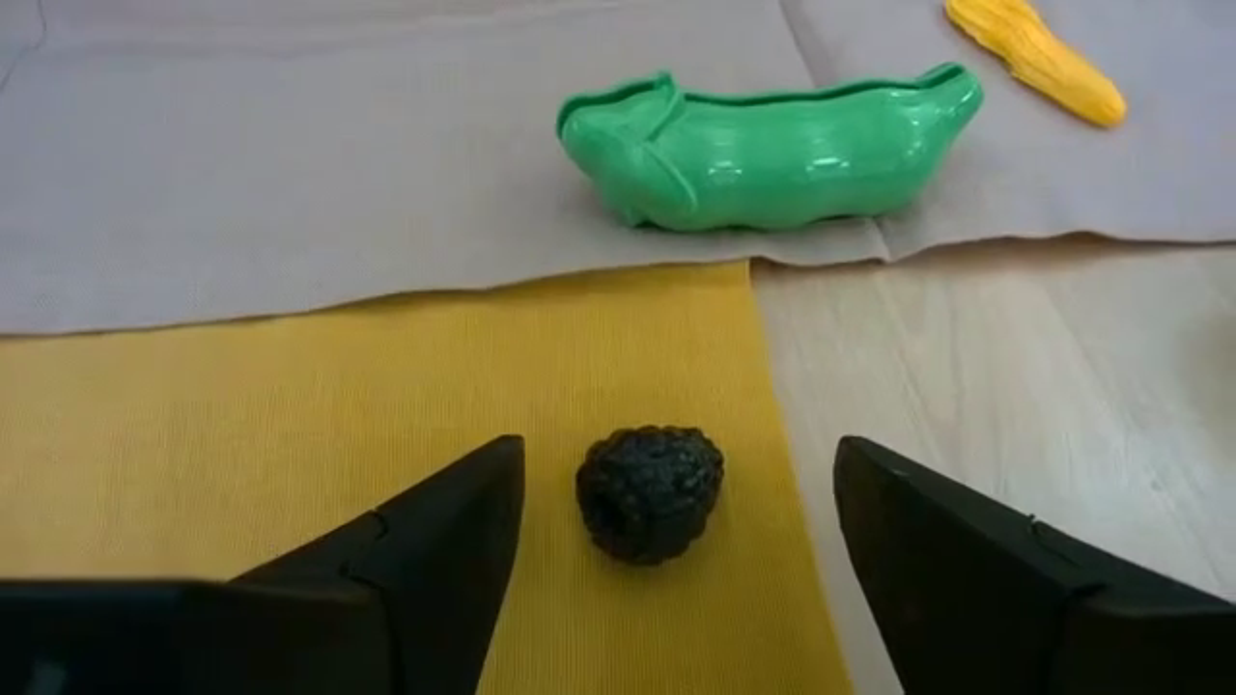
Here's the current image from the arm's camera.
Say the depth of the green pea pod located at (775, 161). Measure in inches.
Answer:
5.2 inches
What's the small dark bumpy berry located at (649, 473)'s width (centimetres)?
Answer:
2.4 centimetres
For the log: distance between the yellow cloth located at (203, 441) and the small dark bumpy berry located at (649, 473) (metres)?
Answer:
0.084 metres
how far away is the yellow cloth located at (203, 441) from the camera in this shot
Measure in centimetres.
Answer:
11.7 centimetres
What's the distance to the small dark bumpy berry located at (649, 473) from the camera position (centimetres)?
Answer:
10.3 centimetres
